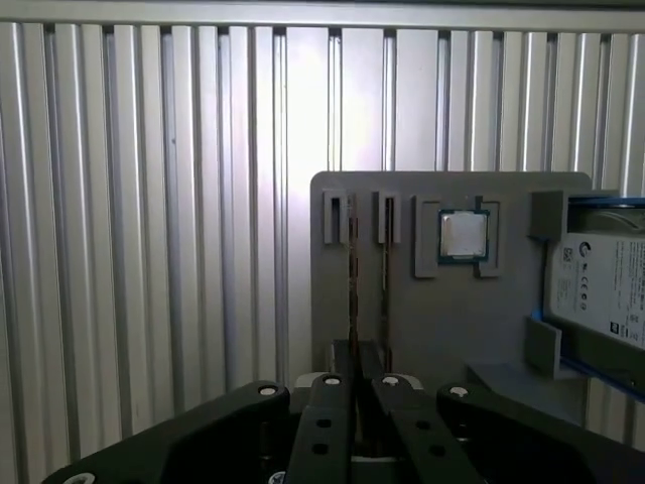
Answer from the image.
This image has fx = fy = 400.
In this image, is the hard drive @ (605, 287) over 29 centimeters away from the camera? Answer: No
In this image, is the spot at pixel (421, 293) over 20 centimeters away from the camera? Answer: Yes
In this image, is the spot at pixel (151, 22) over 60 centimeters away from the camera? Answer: No
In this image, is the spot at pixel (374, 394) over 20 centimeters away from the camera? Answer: No
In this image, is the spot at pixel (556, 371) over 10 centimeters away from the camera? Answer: Yes
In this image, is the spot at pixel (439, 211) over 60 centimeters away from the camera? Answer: No
